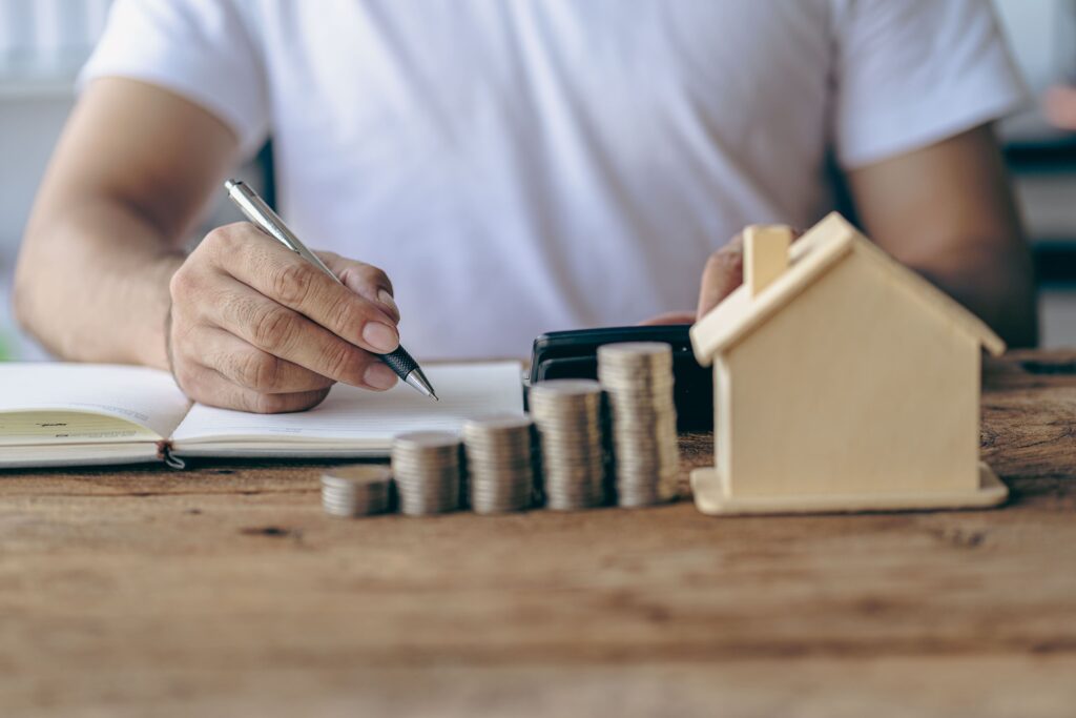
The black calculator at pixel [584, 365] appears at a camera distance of 23.7 in.
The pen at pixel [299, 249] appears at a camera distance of 26.0 in.
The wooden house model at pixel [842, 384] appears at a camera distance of 20.1 in.
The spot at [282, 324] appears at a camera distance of 24.1 in.
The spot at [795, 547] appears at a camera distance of 19.4 in.
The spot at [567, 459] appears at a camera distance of 20.5 in.
